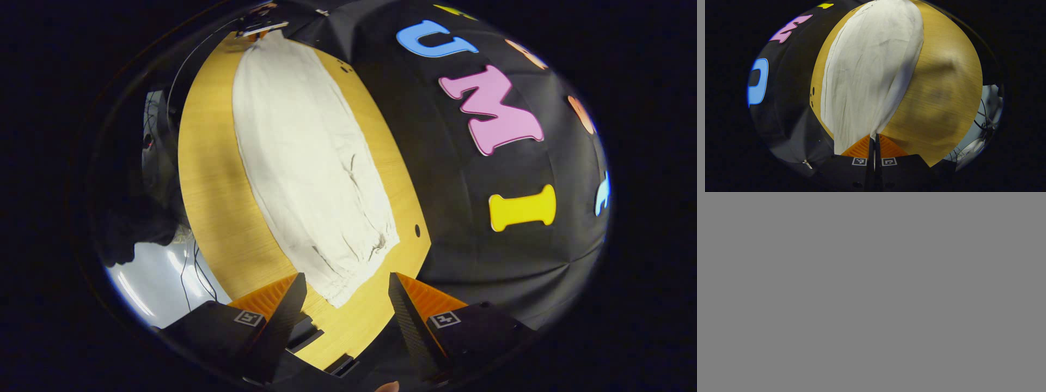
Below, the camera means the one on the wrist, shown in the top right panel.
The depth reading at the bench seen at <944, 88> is 7.7 centimetres.
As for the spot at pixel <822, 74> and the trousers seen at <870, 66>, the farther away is the spot at pixel <822, 74>.
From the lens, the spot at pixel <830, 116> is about 25.0 centimetres away.
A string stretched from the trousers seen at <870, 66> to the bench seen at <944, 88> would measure 12.4 centimetres.
